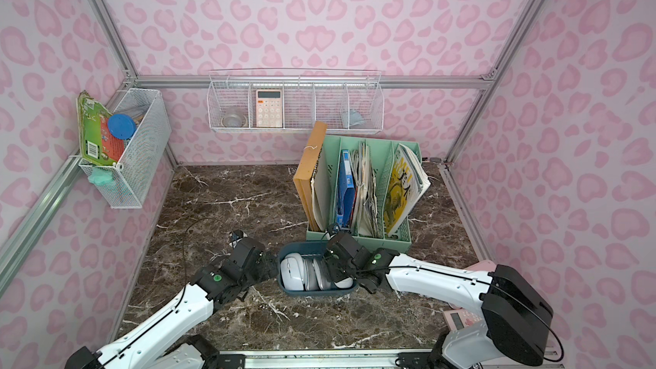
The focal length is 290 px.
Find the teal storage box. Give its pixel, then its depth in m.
(304, 247), 0.951 m
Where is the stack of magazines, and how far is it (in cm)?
(365, 176), 89.4 cm
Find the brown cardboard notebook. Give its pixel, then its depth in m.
(302, 178), 0.734 m
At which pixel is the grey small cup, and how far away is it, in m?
(352, 117), 1.028 m
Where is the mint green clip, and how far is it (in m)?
(100, 176), 0.642 m
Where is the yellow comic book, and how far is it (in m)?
(411, 179), 0.844 m
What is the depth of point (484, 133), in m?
1.050
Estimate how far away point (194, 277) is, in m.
0.563
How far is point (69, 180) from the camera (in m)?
0.666
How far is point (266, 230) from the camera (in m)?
1.024
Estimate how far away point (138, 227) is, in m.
1.018
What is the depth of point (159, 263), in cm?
94.9
